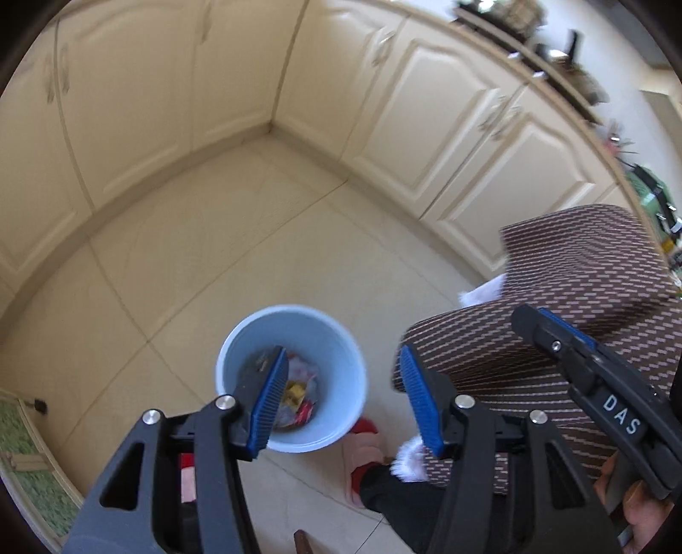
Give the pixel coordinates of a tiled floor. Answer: (213, 256)
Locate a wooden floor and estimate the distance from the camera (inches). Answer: can't see any wooden floor
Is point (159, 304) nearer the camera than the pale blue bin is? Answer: no
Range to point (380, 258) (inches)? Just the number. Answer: 36.6
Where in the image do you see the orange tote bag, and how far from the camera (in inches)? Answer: no orange tote bag in view
